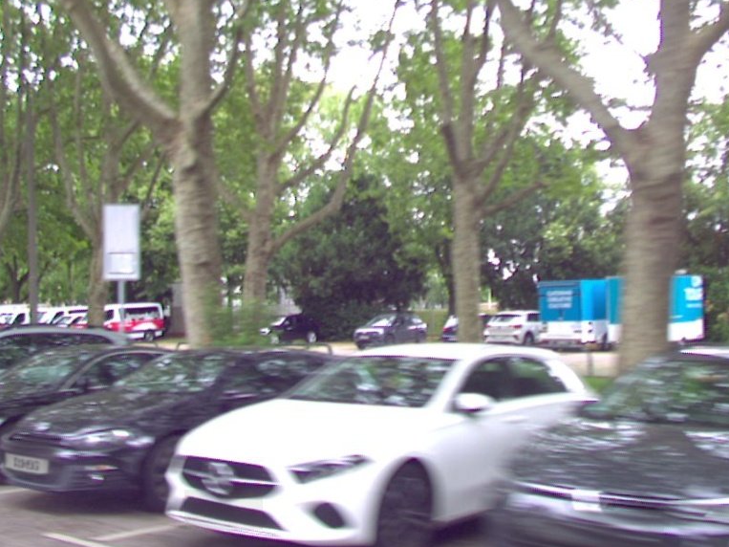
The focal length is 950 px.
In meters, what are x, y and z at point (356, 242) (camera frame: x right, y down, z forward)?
(-0.40, -1.49, 47.46)

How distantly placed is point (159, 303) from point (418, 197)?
25.6m

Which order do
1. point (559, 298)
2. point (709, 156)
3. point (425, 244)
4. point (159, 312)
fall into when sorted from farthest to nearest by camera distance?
point (159, 312)
point (425, 244)
point (709, 156)
point (559, 298)

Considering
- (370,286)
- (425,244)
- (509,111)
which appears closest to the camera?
(509,111)

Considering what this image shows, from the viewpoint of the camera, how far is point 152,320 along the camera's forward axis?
58.0m

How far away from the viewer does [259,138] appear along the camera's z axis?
1124 inches

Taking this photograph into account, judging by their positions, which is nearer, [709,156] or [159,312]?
[709,156]

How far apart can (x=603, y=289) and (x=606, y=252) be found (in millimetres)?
3528

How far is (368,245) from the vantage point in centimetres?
4761

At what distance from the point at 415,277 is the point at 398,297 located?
1.32 meters

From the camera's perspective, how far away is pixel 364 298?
1909 inches

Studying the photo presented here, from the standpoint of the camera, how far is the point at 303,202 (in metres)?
56.3

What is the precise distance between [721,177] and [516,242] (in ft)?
27.8

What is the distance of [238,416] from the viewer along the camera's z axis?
698 cm

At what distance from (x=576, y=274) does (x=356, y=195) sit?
1322 cm

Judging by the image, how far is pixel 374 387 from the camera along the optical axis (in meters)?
8.53

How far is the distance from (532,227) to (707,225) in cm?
708

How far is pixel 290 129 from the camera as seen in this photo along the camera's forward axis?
30.3m

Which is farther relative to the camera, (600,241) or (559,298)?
(600,241)

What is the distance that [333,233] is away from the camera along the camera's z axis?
156ft

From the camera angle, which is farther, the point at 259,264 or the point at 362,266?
the point at 362,266

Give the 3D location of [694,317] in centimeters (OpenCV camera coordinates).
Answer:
(1228, 159, 3563)

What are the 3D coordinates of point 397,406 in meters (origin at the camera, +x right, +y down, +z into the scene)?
(0.24, 0.93, 6.84)
